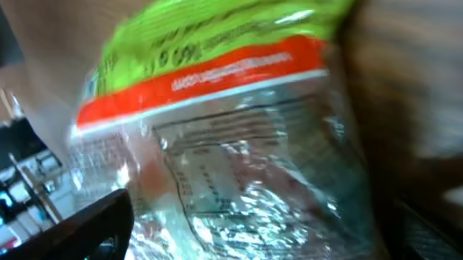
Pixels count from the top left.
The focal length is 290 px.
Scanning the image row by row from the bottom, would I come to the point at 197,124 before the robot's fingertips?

No.

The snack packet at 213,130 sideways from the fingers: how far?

The off-center distance of the snack packet at 213,130 from the gripper centerline is 1.0 cm to the left.

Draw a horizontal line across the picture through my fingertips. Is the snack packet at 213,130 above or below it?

In the picture, the snack packet at 213,130 is above the fingertips.

